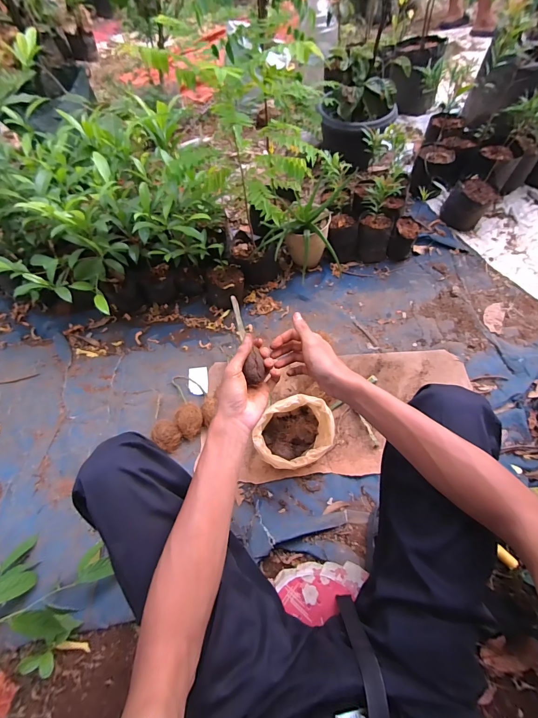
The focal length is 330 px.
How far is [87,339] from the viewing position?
3.790 feet

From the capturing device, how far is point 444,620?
15.85 inches

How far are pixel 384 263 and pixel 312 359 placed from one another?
0.956 metres

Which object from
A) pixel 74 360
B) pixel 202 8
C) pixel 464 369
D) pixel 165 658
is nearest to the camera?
pixel 165 658

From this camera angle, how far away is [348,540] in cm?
76.3

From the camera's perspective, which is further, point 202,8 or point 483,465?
point 202,8

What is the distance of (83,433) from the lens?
36.92 inches

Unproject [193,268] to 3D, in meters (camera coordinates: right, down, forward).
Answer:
(-0.280, -0.336, 1.207)

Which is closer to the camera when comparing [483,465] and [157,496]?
[483,465]

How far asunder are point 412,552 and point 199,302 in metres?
1.026

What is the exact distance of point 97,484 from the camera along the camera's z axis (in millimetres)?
408

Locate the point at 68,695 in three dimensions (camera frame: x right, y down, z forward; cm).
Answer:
(-38.1, 63.8, 61.7)

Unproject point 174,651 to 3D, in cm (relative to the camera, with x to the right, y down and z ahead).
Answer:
(-9.5, 29.5, 32.8)

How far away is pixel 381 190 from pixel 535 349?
71.9cm

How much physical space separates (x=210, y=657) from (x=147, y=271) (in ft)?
3.594

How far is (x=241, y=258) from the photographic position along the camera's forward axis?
1171mm

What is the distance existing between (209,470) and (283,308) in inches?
33.21

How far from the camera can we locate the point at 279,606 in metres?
0.517

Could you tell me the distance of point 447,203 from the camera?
1.343 m

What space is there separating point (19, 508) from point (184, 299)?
79.1cm

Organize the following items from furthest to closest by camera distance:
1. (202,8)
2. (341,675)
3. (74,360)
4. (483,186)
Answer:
1. (483,186)
2. (74,360)
3. (202,8)
4. (341,675)

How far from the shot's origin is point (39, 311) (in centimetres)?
119.1
